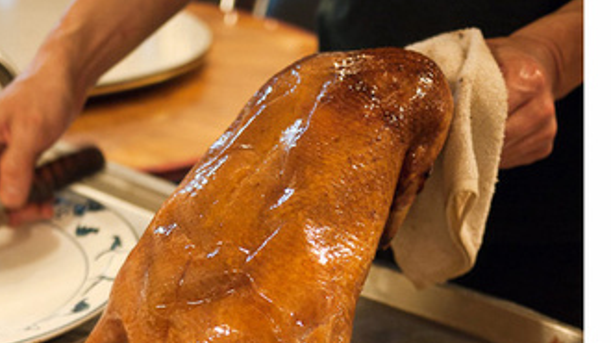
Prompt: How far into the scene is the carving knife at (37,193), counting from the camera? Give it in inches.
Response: 53.0 inches

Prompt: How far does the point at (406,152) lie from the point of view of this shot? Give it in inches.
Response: 42.4 inches

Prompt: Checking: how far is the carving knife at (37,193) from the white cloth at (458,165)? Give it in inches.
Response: 17.5 inches

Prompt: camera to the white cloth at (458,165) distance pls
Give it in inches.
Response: 43.1 inches

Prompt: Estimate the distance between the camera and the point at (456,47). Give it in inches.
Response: 43.7 inches

